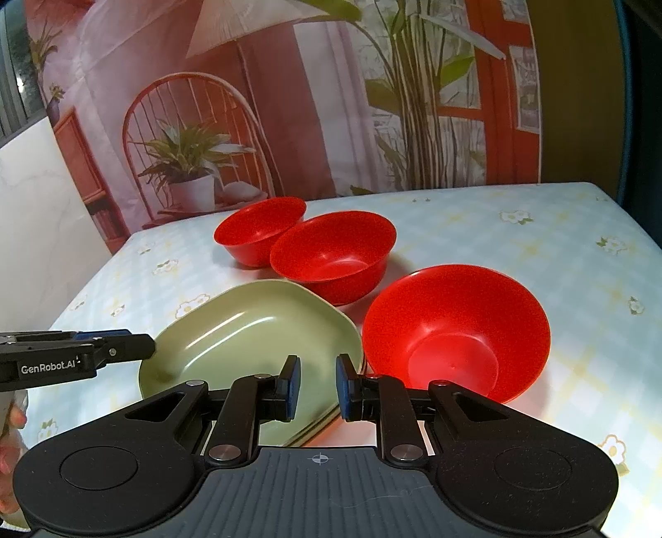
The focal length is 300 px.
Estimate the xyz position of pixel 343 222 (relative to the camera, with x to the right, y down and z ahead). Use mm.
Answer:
(27, -70, 317)

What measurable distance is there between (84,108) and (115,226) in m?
0.395

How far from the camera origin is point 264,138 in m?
0.539

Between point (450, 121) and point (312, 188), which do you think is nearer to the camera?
point (450, 121)

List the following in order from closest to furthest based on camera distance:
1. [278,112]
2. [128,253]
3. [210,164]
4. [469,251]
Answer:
[469,251] → [278,112] → [128,253] → [210,164]

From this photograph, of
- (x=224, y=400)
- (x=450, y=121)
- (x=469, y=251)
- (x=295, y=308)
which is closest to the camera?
(x=224, y=400)

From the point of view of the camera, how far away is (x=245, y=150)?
564 millimetres

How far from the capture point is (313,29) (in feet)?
1.221

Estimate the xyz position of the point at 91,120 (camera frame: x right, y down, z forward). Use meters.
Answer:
(-0.609, -0.456, 0.576)

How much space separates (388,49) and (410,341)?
1.455ft

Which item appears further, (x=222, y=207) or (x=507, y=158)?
(x=222, y=207)

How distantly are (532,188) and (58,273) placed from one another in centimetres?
142.3

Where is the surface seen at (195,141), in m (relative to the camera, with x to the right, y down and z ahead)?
(-0.259, -0.315, 0.572)

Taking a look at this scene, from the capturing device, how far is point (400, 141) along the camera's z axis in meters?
0.472

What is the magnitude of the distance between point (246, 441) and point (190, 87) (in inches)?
25.75

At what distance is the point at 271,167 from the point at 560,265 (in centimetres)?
52.7

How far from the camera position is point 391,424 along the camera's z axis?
6.7 cm

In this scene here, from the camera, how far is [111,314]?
0.381 m

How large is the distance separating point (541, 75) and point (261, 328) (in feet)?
1.798

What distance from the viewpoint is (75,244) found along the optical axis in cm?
91.1

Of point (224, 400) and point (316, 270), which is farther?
point (316, 270)

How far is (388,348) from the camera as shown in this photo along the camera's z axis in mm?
204

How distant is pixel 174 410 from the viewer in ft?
0.226
